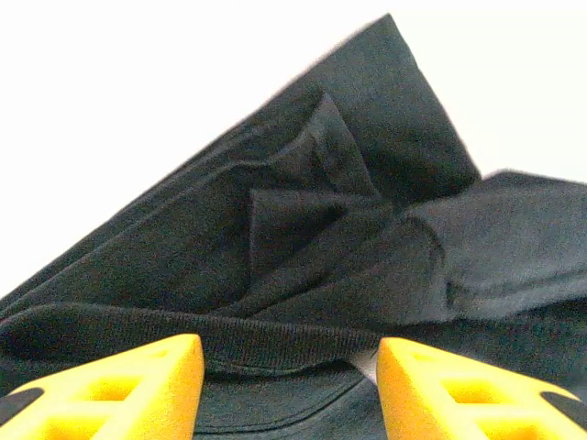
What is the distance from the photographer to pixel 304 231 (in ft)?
0.470

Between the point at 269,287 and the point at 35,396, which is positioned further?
the point at 269,287

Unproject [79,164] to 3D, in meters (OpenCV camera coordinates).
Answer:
(-0.071, -0.020, 0.123)

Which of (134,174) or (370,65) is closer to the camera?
(134,174)

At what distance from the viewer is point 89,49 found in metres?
0.123

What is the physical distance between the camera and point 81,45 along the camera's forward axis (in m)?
0.123

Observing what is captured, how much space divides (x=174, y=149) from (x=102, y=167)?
1.00 inches

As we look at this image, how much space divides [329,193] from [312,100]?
3.9 centimetres

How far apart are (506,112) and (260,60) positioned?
0.131 m

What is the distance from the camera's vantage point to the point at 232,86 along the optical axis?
139 millimetres

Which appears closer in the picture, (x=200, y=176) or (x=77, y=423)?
(x=77, y=423)

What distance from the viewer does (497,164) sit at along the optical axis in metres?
0.182

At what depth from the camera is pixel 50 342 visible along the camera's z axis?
10.4 cm

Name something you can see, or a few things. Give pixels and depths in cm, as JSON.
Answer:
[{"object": "ribbed collar", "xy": [276, 340], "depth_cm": 9.9}]

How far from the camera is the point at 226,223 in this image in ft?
0.444

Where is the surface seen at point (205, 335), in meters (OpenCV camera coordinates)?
(-0.022, 0.030, 0.098)

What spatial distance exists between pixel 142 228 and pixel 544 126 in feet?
0.683

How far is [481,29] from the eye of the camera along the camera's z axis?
0.178 meters
